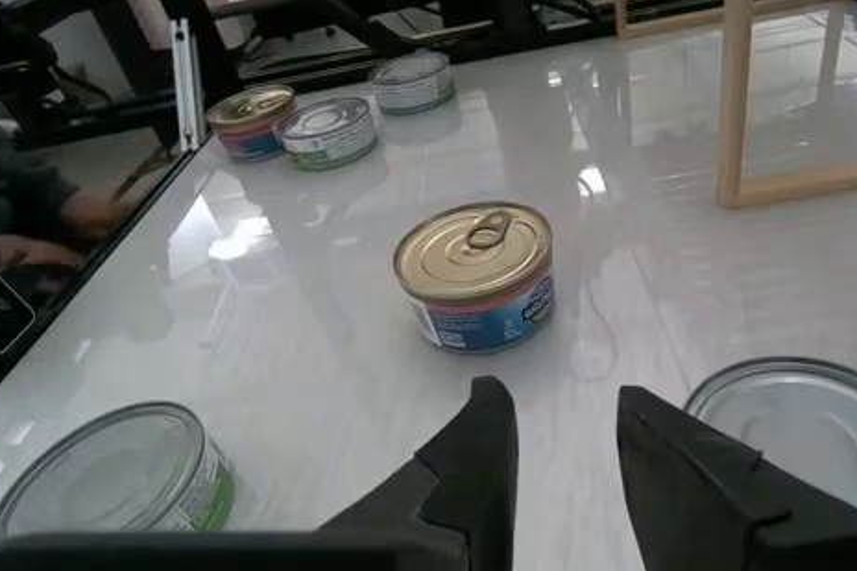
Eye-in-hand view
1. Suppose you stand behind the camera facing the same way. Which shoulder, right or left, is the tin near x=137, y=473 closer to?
left
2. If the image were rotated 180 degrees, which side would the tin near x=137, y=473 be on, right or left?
right
